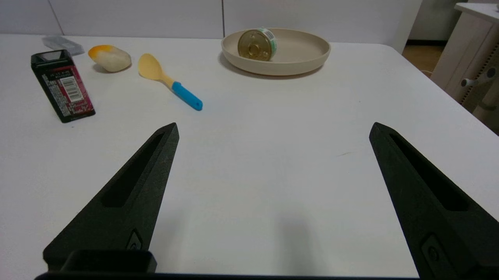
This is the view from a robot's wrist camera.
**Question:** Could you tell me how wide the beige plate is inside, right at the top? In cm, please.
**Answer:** 20

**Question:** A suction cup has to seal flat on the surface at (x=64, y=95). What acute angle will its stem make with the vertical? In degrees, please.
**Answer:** 89

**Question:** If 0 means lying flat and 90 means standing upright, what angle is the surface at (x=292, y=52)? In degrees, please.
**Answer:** 5

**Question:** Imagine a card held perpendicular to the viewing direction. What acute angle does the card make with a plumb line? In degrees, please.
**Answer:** 38

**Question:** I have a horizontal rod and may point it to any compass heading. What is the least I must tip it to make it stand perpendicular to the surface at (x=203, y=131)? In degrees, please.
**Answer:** 90

